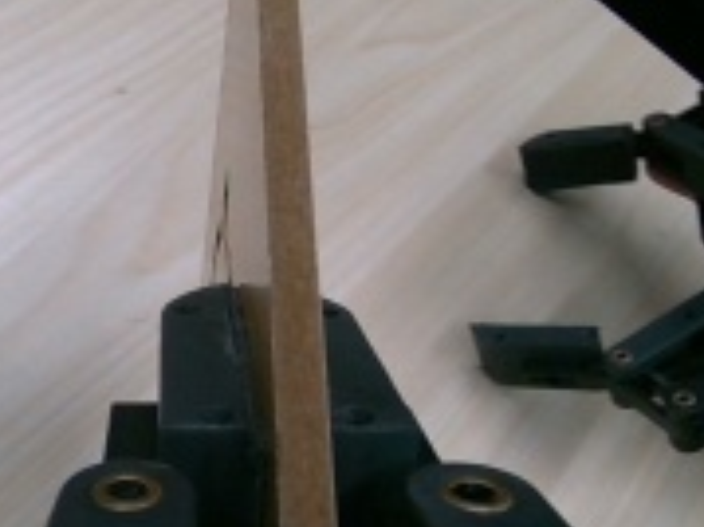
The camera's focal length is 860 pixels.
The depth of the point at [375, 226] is 0.33m.
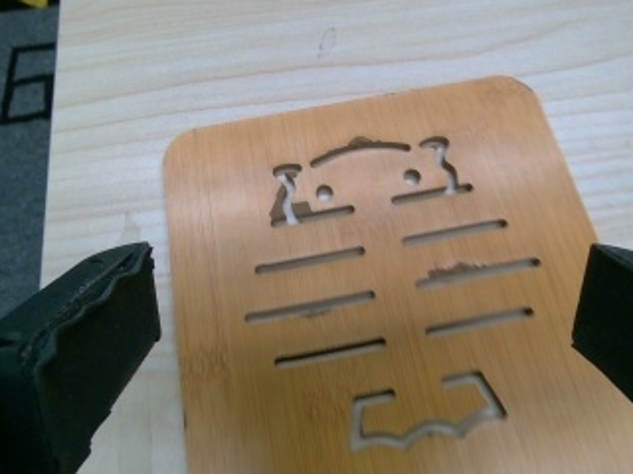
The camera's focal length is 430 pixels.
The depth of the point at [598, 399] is 0.13m.
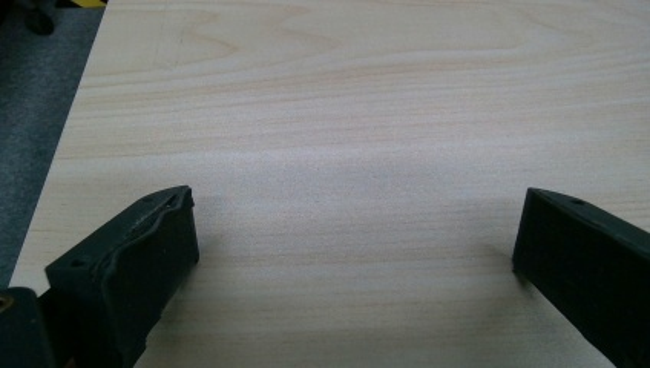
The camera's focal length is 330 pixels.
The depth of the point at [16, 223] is 0.74m.
